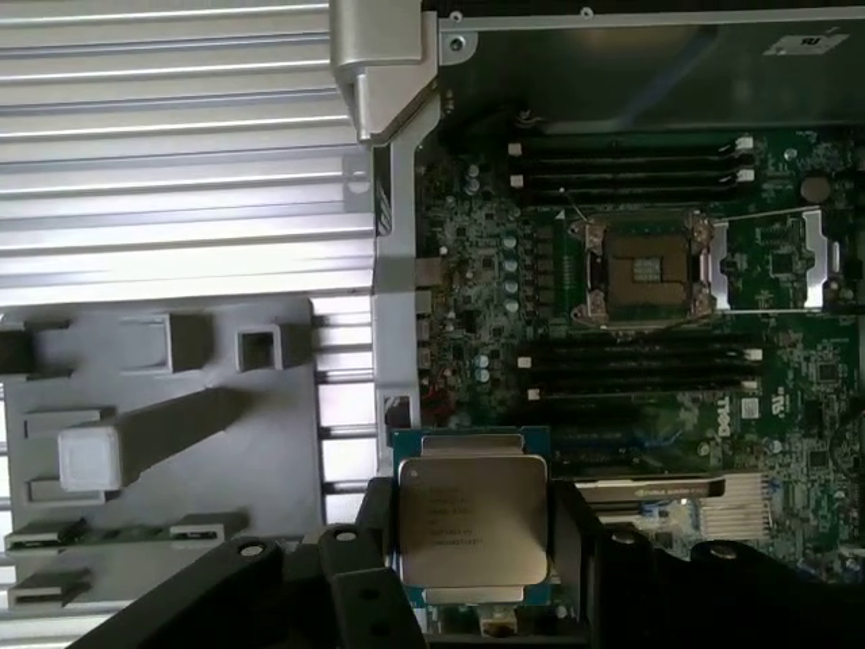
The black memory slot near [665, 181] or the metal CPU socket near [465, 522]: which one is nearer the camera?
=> Looks like the metal CPU socket.
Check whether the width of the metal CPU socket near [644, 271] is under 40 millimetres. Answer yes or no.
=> No
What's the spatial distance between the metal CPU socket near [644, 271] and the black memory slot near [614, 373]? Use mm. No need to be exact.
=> Just about 71 millimetres.
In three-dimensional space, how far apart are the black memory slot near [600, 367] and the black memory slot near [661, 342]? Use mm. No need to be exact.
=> Straight line: 44 millimetres.
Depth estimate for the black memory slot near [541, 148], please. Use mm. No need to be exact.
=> Approximately 356 millimetres.
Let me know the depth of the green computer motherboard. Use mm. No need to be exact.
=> The camera is 353 millimetres from the green computer motherboard.
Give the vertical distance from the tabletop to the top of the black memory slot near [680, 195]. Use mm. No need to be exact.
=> Its top is 18 millimetres up.
